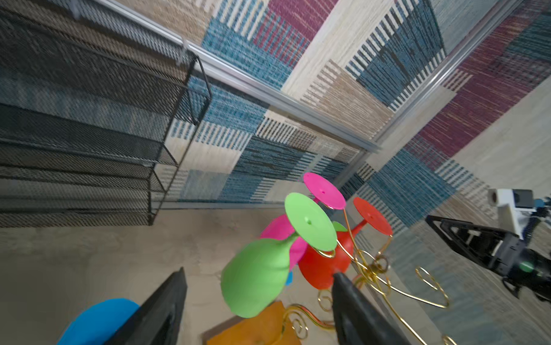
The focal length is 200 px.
How much deeper does pixel (483, 112) sit in the image than pixel (366, 274)? Give it in cm. Answer in a sentence.
Answer: The depth offset of pixel (483, 112) relative to pixel (366, 274) is 40.3 cm.
Is distance camera to pixel (243, 255) smaller than 12 cm?
Answer: No
distance from pixel (483, 112) to pixel (376, 175)? Give it in cm. Tell me briefly.
Answer: Straight-line distance, pixel (483, 112) to pixel (376, 175): 35.4 cm.
whats closer to the camera pixel (458, 187) or pixel (392, 185)
Answer in a sentence.
Answer: Between pixel (458, 187) and pixel (392, 185), the one that comes first in depth is pixel (458, 187).
Distance between pixel (243, 255) and pixel (458, 187) please
Give it in cm. Answer in a sentence.
Answer: As the crow flies, pixel (243, 255) to pixel (458, 187) is 76.9 cm.
Estimate how far from the lens pixel (494, 43) is. Give it in cm. Answer in a sentence.
Answer: Pixel (494, 43) lies at roughly 68.9 cm from the camera.
Quick one: depth of pixel (376, 175)? Give it in cm. Answer in a sentence.
Answer: Seen from the camera, pixel (376, 175) lies at a depth of 89.8 cm.
